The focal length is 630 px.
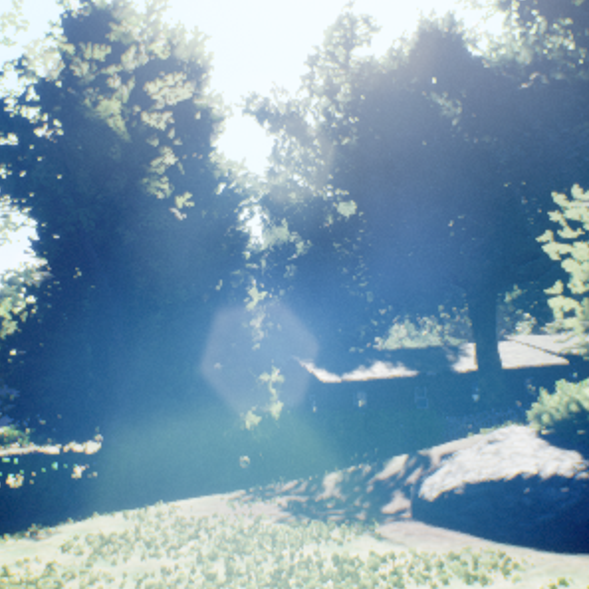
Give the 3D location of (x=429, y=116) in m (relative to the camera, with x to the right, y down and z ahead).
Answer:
(7.82, -10.56, 36.47)

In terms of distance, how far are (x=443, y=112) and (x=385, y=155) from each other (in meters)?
4.60

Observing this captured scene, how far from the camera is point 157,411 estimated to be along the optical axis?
28.9 metres

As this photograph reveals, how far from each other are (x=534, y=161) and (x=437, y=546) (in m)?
31.6

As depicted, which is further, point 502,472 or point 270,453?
point 270,453

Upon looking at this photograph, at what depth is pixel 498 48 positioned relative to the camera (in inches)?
1512

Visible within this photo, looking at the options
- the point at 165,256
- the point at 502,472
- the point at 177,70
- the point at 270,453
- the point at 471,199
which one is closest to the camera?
the point at 502,472

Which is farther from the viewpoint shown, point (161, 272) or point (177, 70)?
point (177, 70)

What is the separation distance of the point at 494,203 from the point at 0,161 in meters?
27.9

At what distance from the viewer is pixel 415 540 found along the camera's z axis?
398 inches

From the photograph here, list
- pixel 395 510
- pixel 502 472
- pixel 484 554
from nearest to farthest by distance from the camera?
pixel 484 554 < pixel 502 472 < pixel 395 510

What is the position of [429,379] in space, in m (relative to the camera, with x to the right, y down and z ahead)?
(10.11, 6.17, 48.97)

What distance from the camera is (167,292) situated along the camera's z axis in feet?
90.3

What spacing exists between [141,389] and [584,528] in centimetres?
2209

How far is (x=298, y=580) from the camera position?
8.44 meters

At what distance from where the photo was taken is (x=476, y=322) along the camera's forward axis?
4413 centimetres

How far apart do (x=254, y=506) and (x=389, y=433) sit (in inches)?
587

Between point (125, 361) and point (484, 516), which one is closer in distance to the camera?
point (484, 516)

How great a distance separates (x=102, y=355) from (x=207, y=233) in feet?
26.6

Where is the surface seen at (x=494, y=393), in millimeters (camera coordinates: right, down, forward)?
(13171, 6308, 43040)

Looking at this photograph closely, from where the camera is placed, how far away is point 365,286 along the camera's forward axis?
4673 cm

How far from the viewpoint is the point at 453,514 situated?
36.2ft

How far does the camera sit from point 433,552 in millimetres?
9093
